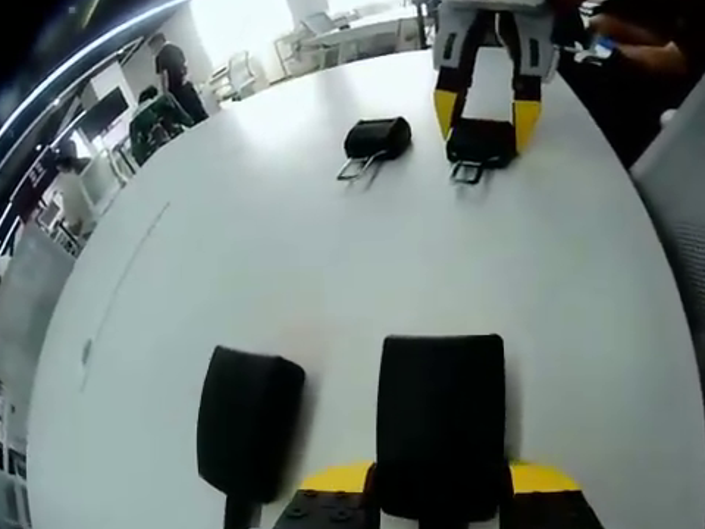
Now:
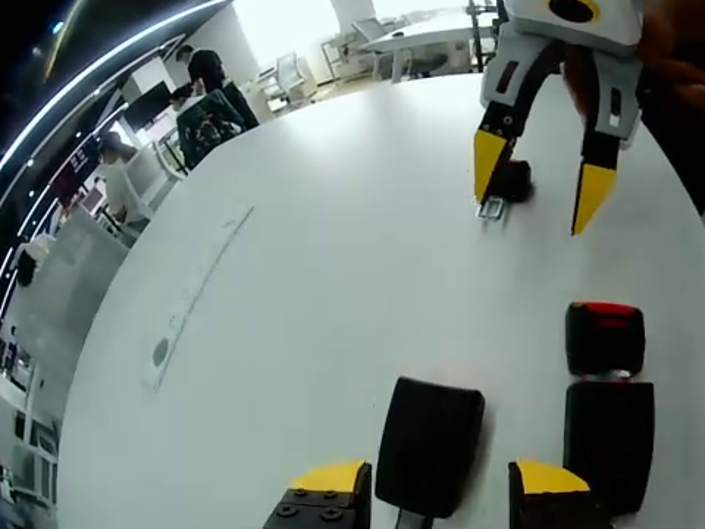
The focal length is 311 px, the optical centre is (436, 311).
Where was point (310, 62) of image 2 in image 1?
[263, 60]
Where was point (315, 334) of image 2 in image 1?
[187, 305]
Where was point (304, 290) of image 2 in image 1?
[188, 265]
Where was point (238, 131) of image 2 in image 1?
[188, 129]
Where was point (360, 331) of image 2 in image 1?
[220, 297]
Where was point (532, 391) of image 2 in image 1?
[370, 348]
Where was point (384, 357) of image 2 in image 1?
[234, 321]
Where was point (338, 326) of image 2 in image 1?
[205, 295]
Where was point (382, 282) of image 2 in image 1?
[247, 248]
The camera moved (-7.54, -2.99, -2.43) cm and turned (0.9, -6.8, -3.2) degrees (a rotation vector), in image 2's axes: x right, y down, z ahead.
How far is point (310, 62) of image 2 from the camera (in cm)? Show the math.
Match in image 1: (263, 60)
Lens distortion: too large to triangulate
Depth ≈ 286.2 cm
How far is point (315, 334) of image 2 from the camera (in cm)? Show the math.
Match in image 1: (187, 305)
Lens distortion: too large to triangulate
Depth ≈ 23.5 cm
